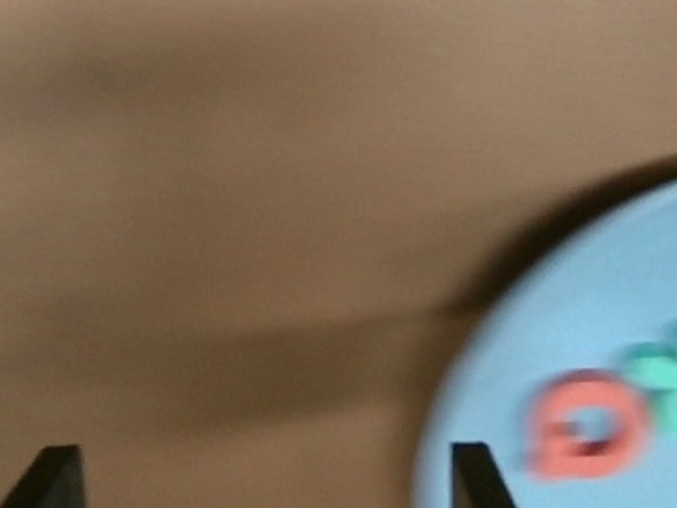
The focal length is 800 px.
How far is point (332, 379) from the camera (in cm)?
23.9
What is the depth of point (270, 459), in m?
0.246
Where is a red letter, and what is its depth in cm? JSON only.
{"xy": [564, 457], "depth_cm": 23.2}
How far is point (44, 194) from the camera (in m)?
0.225
